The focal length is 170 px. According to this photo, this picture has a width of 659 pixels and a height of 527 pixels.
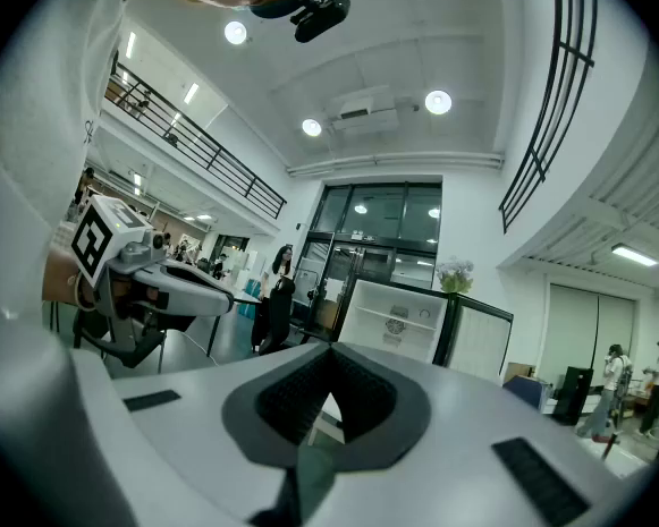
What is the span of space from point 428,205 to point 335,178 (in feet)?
9.116

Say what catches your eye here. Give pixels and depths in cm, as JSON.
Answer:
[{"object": "fridge", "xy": [395, 326], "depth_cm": 80.5}]

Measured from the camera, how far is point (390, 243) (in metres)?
3.878

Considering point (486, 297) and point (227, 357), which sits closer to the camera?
point (227, 357)

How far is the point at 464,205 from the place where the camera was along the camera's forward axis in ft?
9.886

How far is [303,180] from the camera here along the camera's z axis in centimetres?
549.1

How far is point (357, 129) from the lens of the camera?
3.587 metres

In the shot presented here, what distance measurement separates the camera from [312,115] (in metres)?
3.585

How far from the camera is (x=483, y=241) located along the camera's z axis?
2645mm

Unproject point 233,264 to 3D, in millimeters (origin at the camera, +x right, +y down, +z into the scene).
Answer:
(-3107, 43, 5104)

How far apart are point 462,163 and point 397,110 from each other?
1.992 m

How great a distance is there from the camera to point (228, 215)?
451.6cm

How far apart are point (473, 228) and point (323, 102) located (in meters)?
4.427

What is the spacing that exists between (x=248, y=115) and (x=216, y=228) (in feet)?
13.745

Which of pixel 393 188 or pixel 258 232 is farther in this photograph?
pixel 258 232

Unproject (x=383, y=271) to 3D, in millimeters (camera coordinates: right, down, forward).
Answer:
(1256, 185, 3834)

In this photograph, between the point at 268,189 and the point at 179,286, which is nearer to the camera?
the point at 179,286

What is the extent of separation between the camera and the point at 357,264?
415.6 centimetres
